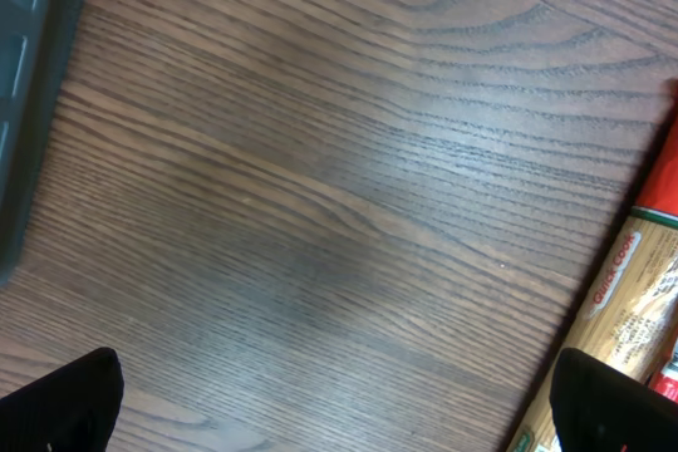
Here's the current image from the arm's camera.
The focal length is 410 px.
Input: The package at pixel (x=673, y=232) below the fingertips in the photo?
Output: no
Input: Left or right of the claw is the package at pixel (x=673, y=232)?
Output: right
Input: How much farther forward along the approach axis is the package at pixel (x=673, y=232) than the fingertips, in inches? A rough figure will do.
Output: 4
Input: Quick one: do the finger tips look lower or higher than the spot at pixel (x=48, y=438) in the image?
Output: higher
